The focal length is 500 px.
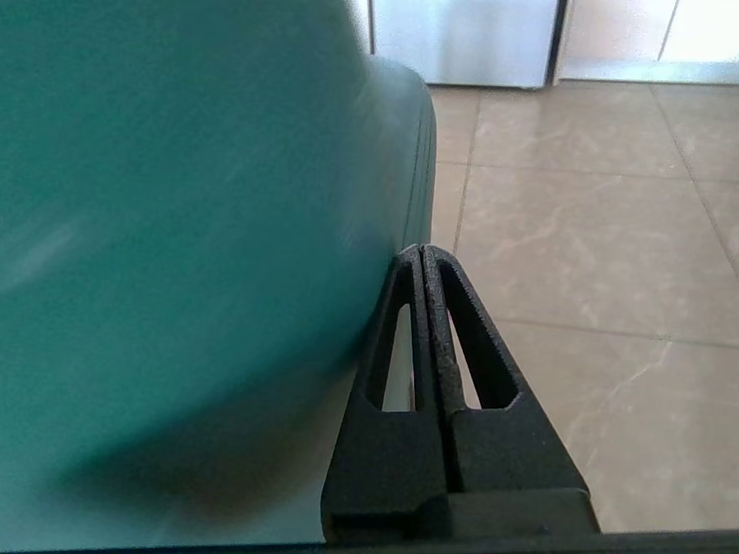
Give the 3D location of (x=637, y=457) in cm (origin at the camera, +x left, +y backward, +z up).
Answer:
(-41.5, -75.2, -28.0)

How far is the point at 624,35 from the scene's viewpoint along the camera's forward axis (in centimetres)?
162.4

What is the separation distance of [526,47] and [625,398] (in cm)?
127.4

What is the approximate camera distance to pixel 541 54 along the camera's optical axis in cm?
164.5

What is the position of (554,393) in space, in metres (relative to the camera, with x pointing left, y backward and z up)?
(-0.321, -0.848, -0.202)

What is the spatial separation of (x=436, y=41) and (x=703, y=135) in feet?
2.95

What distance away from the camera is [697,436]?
2.526 ft

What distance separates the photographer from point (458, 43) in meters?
1.69

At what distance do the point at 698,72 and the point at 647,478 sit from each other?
59.95 inches

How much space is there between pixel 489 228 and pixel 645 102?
897 mm

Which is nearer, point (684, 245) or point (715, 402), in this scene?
point (715, 402)

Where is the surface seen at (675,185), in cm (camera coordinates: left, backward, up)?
(-80.2, -127.1, 24.2)

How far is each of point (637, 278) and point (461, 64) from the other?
105.1 cm

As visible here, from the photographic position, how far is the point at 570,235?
45.57 inches

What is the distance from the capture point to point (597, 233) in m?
1.16

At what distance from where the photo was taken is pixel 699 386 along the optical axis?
32.87 inches

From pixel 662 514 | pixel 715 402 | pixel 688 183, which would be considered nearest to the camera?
pixel 662 514

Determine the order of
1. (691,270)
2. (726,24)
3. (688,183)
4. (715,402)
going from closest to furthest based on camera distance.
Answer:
(715,402) < (691,270) < (688,183) < (726,24)

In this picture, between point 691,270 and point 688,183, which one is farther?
point 688,183

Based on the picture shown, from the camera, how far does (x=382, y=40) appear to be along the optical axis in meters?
1.74

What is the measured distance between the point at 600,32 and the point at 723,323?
115.8 cm

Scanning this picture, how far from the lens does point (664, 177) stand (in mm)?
1305

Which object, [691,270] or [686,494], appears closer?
[686,494]
